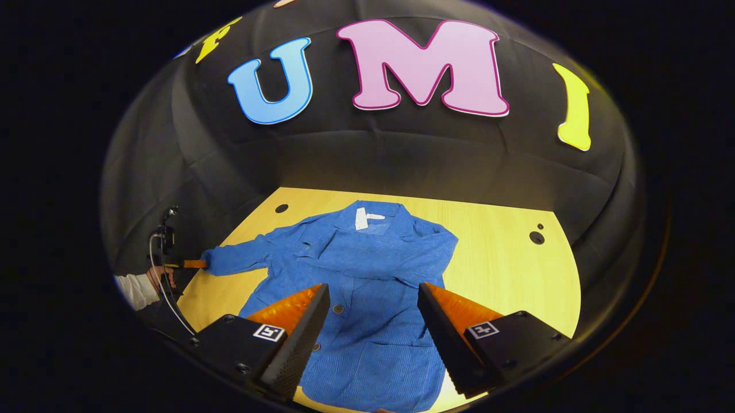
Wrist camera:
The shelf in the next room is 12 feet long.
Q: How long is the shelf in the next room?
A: The shelf in the next room is 12 feet long.
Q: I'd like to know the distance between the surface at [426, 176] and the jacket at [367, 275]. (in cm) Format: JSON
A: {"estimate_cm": 34.6}
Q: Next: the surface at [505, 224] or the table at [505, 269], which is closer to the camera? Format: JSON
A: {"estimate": "table at [505, 269]"}
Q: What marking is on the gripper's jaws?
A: Black-and-white square tags
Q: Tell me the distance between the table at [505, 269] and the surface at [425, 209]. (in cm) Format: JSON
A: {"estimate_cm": 30.8}
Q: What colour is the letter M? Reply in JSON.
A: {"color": "pink"}
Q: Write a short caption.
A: A gripper reaches toward a garment laid out on a table, with big colourful letters on the dark backdrop behind.
